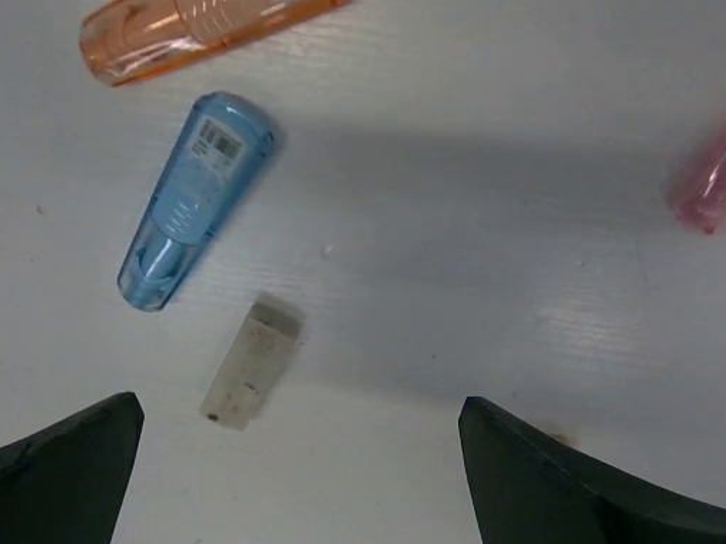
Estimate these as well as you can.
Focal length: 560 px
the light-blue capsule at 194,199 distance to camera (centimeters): 18.5
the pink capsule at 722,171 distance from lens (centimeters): 16.3
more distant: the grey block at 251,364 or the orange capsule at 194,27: grey block
